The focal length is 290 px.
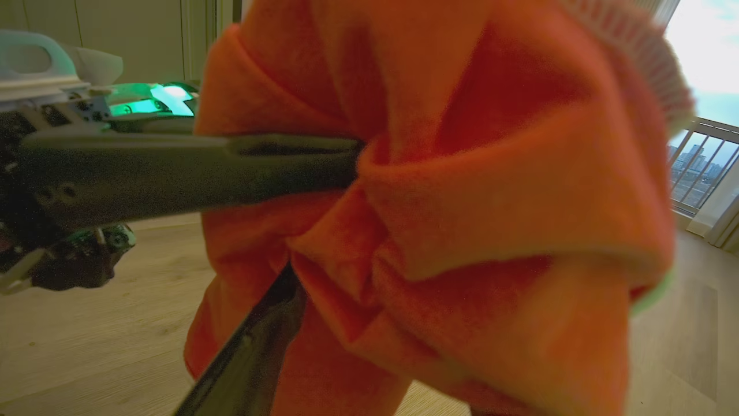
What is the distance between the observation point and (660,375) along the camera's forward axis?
0.837 m

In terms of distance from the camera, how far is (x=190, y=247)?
91.4 cm

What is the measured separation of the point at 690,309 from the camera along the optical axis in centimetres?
127.9

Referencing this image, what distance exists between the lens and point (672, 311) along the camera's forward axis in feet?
3.965

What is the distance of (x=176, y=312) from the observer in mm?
676

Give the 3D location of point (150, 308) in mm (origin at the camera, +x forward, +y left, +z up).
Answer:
(666, 512, -232)

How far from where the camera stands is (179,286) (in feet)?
2.470

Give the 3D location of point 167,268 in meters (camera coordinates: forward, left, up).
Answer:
(0.792, 0.559, -0.166)

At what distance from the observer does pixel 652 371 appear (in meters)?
0.844

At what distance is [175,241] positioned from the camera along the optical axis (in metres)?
0.906

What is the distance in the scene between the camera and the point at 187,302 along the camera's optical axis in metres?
0.715
